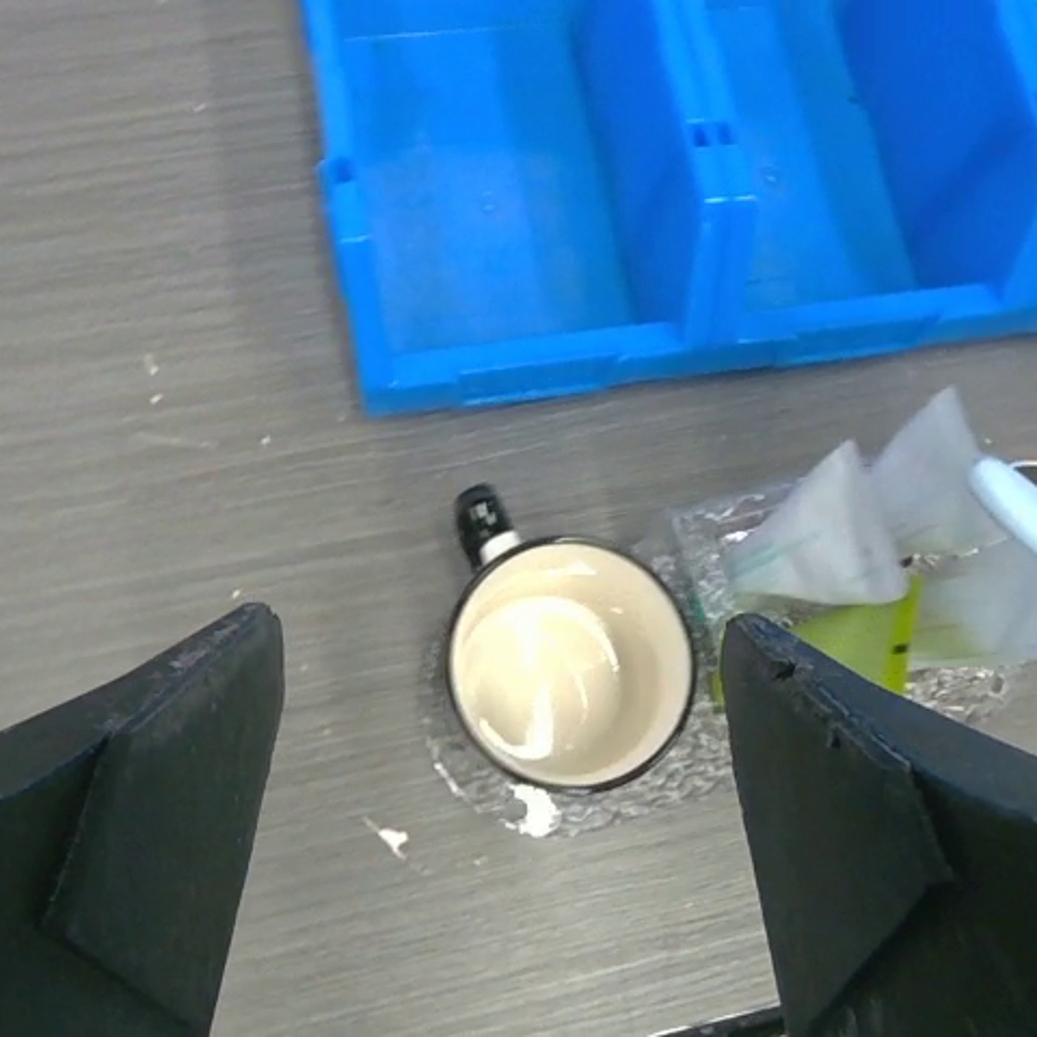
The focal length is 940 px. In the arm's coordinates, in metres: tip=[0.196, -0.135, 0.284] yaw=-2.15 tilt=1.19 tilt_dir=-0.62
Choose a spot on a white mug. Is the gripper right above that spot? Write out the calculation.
White mug: pixel (569, 647)
Where the gripper would land: (441, 756)
Gap right in the picture: about 0.044 m
Gap up in the picture: about 0.036 m
Picture right, in the arm's axes = (cos(yaw), sin(yaw)) = (cos(-2.15), sin(-2.15)) = (-0.547, -0.837)
Picture up, in the arm's axes = (-sin(yaw), cos(yaw)) = (0.837, -0.547)
Move = gap right * picture right + gap up * picture up = 0.044 * (-0.547, -0.837) + 0.036 * (0.837, -0.547) = (0.006, -0.057) m
New position = tip + move = (0.196, -0.135) + (0.006, -0.057) = (0.202, -0.192) m
Length of the move = sqrt(0.006^2 + (-0.057)^2) = 0.057 m
Lined up (within 0.02 m)? 0.057 >= 0.02, so no
